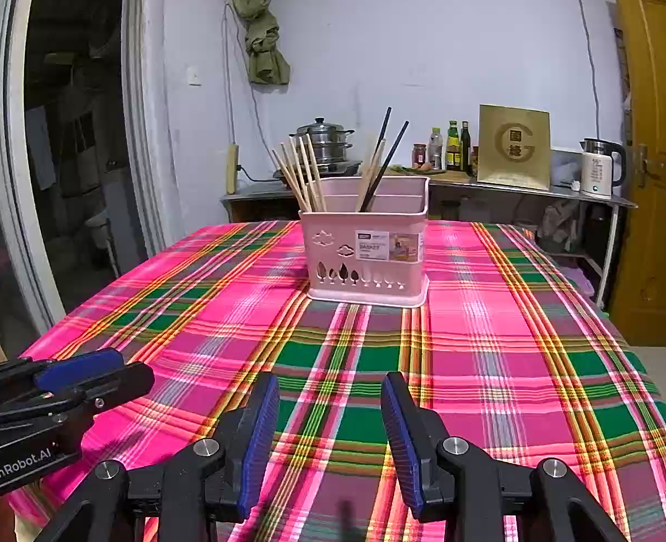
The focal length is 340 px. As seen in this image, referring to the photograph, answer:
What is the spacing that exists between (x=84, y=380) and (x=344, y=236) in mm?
302

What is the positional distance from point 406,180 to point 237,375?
0.309 m

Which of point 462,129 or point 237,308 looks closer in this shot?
point 237,308

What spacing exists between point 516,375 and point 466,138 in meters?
1.522

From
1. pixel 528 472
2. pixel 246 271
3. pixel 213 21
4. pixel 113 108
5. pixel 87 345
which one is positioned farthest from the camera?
pixel 113 108

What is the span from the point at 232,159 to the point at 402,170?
773 mm

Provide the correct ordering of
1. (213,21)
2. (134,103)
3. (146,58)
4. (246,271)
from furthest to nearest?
(213,21), (134,103), (146,58), (246,271)

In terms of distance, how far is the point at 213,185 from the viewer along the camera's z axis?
1435mm

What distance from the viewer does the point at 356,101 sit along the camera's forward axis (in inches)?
64.06

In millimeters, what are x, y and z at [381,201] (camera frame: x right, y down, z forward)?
(57, -83, 396)

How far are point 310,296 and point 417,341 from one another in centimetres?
15.9

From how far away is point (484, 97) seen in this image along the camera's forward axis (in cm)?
141.4

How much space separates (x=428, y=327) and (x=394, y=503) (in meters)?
0.203

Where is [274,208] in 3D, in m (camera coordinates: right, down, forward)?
(-0.287, -0.307, 1.636)

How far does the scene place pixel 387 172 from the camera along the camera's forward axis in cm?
139.4

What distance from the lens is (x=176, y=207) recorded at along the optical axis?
1282mm

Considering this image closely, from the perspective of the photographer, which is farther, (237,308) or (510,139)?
(510,139)

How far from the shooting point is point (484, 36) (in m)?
1.280

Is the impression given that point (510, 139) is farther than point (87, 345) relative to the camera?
Yes

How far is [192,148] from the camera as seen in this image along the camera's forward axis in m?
1.284

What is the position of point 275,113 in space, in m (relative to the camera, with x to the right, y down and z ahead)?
(-0.319, -0.904, 1.775)

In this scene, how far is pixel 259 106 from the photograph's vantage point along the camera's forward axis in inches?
67.52

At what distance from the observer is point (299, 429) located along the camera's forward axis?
0.745ft
